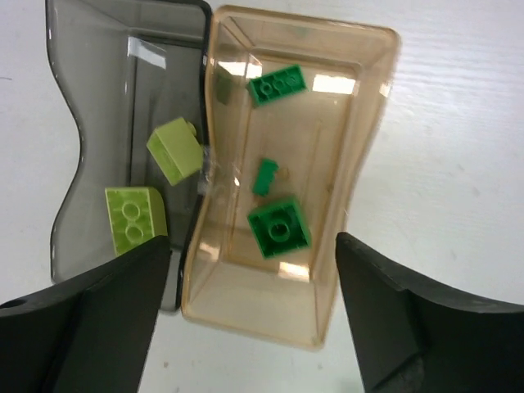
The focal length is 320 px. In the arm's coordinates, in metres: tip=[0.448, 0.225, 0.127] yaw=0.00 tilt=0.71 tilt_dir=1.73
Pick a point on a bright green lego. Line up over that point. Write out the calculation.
Bright green lego: pixel (135, 208)
Spot straight below the gripper: (266, 215)
Offset right in the picture ≈ -0.088 m
Offset up in the picture ≈ 0.003 m
Picture right, in the arm's axes = (cos(yaw), sin(yaw)) = (cos(0.00), sin(0.00)) = (1.000, 0.000)
Picture up, in the arm's axes = (-sin(yaw), cos(yaw)) = (0.000, 1.000)
Move = offset right · picture right + offset up · picture up = -0.088 · (1.000, 0.000) + 0.003 · (0.000, 1.000) = (-0.088, 0.003) m
Target = tip + move = (0.448, 0.225) + (-0.088, 0.003) = (0.360, 0.228) m
Length of the move = √((-0.088)² + 0.003²) = 0.088 m
Lined up before the move (within 0.02 m)? 0.088 ≥ 0.02, so no
